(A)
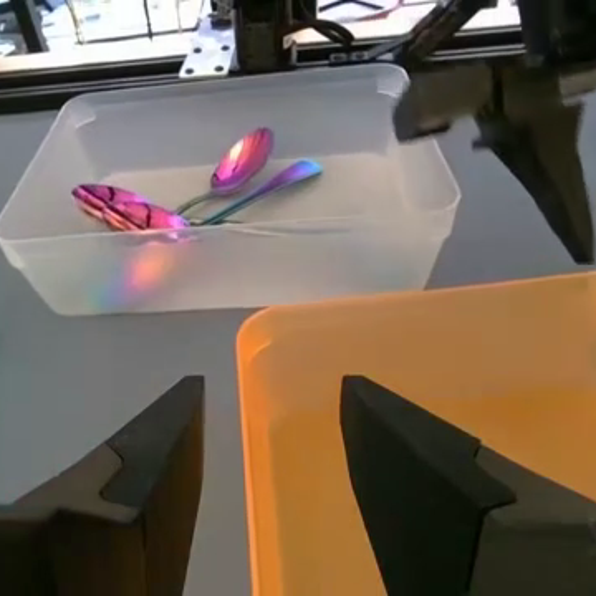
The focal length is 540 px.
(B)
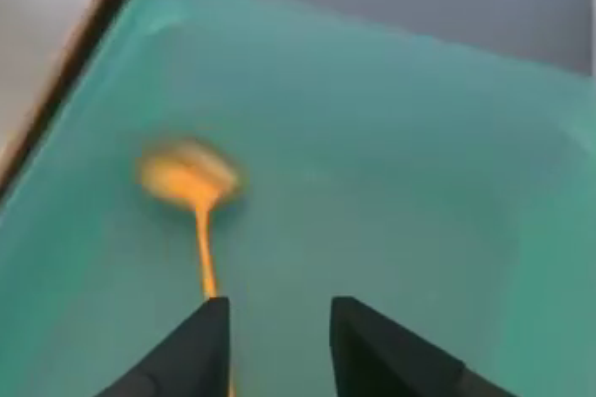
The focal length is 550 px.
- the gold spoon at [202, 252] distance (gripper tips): 4.7 inches.
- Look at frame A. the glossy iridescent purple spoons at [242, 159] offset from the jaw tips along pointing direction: 12.5 inches.
